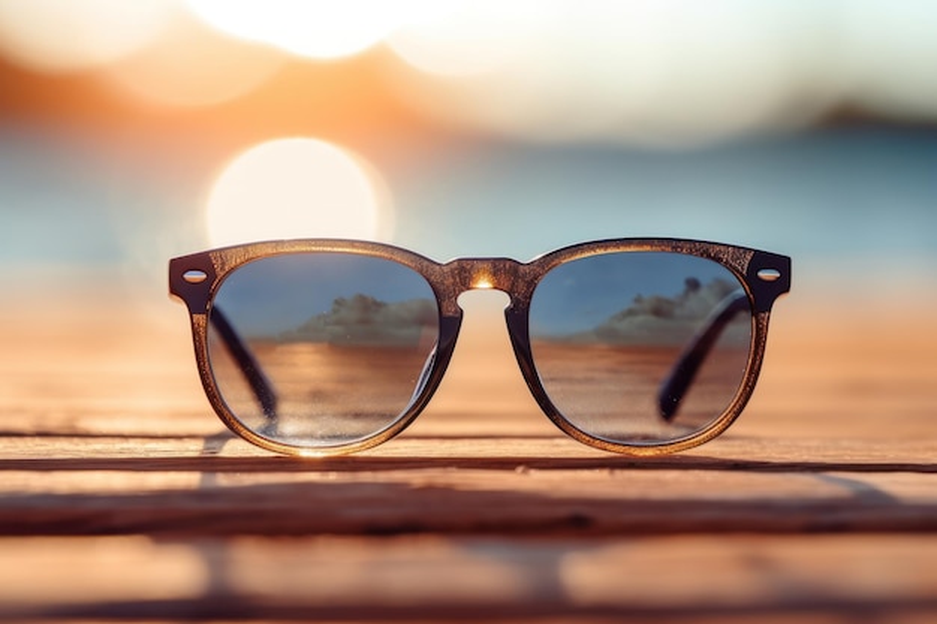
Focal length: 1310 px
how long the tortoiseshell frame near (466, 279) is? Answer: approximately 0.133 m
I'm curious how long the sunglasses near (407, 314) is. Answer: approximately 0.134 m
Looking at the picture, what's the actual width of the right lens near (322, 344)? Answer: approximately 0.053 m
what is distance of the sunglasses near (407, 314) to the camera Answer: approximately 0.308 m
